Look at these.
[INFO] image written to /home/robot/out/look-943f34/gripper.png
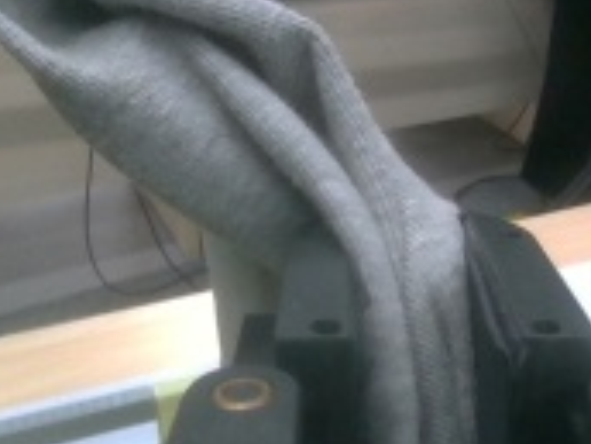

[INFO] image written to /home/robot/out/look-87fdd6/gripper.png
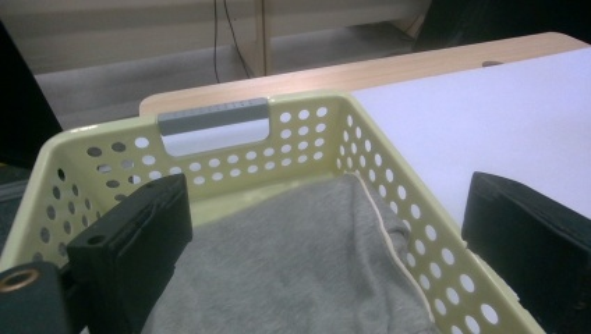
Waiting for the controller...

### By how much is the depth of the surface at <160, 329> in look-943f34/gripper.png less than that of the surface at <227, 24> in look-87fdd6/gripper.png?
73.3 cm

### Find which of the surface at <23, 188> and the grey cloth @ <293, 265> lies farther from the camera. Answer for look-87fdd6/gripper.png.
The surface at <23, 188>

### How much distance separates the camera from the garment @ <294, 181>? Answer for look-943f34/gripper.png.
9.7 cm

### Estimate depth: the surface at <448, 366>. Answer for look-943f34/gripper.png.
9.2 cm

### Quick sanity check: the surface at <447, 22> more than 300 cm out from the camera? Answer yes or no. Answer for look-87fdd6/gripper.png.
No

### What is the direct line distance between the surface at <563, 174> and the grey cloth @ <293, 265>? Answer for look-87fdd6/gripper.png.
29.4 cm

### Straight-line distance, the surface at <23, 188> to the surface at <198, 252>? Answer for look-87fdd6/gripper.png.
117.7 cm

